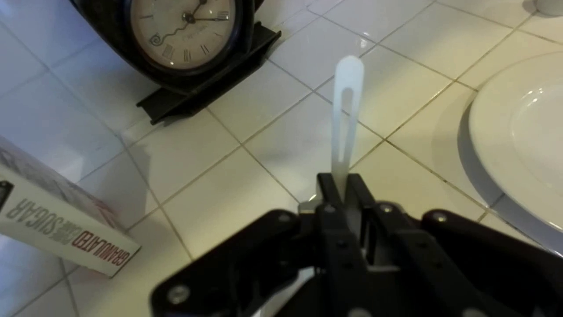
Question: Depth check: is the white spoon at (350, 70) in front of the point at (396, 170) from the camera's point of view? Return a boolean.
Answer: true

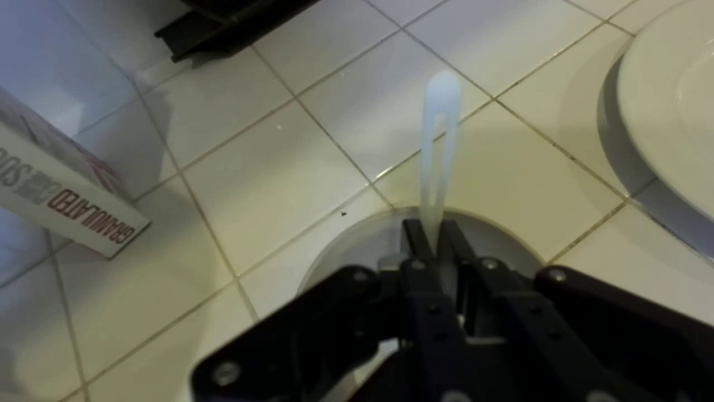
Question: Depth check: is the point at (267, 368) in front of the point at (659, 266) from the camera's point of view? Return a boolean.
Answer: true

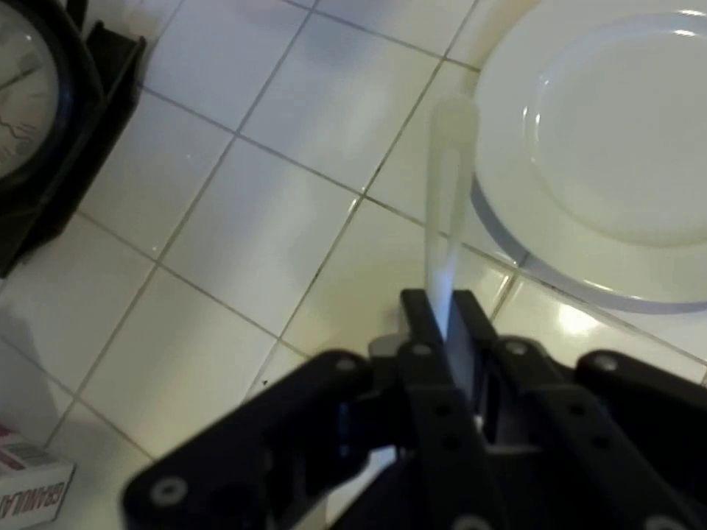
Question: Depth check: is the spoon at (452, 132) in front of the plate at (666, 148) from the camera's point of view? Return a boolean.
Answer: true

